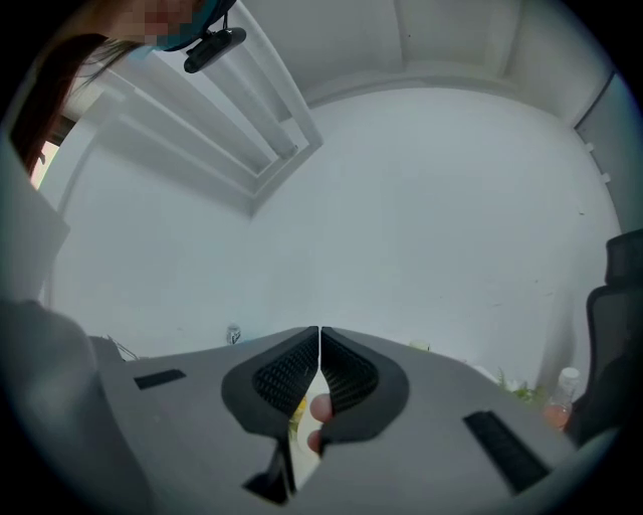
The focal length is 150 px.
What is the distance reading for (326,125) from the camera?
2.869 ft

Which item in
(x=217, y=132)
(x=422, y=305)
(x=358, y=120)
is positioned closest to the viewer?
(x=422, y=305)

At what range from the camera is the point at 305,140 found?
896mm

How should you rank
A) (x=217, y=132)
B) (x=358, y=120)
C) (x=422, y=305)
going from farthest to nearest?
(x=358, y=120)
(x=217, y=132)
(x=422, y=305)

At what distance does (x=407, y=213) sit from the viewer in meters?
0.604

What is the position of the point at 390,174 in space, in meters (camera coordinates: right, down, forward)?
(0.332, -0.395, 0.659)

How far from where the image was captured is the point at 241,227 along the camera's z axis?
0.880 metres

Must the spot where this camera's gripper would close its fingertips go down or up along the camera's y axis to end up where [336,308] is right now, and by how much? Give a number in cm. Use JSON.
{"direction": "down", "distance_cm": 18.2}

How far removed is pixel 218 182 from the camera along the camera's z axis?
0.730 meters

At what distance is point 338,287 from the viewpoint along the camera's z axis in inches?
26.08

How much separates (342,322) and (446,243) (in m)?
0.555

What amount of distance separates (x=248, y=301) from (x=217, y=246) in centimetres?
35.9

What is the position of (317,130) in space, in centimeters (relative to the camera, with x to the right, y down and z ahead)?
(-2.7, -73.8, 75.0)

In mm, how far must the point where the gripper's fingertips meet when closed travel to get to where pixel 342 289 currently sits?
565

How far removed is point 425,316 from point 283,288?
66.1cm

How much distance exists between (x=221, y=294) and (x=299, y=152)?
0.990 metres

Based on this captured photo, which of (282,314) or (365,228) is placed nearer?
(365,228)

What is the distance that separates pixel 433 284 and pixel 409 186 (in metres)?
0.447

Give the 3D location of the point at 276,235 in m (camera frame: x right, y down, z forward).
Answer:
(-0.259, -0.109, 0.836)

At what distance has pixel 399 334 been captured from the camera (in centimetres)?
53.6

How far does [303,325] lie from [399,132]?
3.827 feet

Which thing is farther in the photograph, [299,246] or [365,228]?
[299,246]

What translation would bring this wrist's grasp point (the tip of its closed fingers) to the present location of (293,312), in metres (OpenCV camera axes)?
(-0.135, 0.230, 0.612)

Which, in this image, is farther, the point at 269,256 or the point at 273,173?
the point at 273,173

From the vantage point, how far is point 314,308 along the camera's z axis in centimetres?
68.4

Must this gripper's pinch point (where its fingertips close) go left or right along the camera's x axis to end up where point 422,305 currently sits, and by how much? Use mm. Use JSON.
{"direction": "right", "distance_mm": 404}

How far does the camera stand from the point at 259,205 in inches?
36.93
